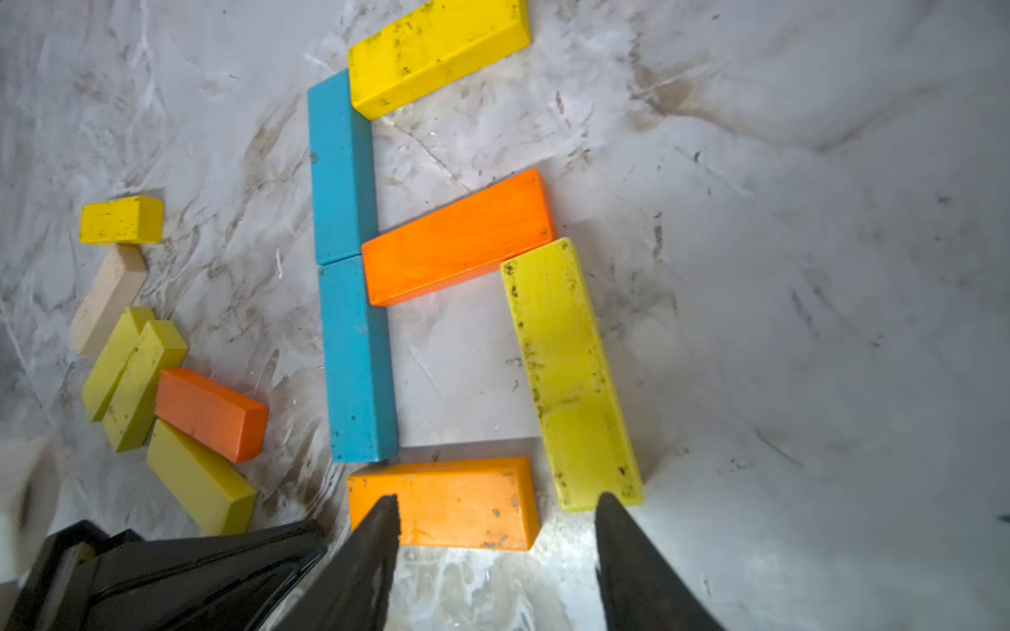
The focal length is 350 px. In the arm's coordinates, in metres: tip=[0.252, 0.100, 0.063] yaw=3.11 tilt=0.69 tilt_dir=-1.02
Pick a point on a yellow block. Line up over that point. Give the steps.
Yellow block: pixel (569, 372)
Going straight down, the gripper lands at: (542, 471)
Offset right in the image ≈ 0.011 m
Offset up in the image ≈ 0.034 m
Image right, in the arm's axes = (cos(yaw), sin(yaw)) = (cos(3.11), sin(3.11)) = (-1.000, 0.032)
Image up, in the arm's axes = (-sin(yaw), cos(yaw)) = (-0.032, -1.000)
Move = offset right × image right + offset up × image up = 0.011 × (-1.000, 0.032) + 0.034 × (-0.032, -1.000) = (-0.012, -0.034) m
Target = tip + move = (0.252, 0.100) + (-0.012, -0.034) = (0.240, 0.066) m
Length of the move = √((-0.012)² + (-0.034)²) = 0.036 m
Already lined up (within 0.02 m)? 0.036 ≥ 0.02, so no
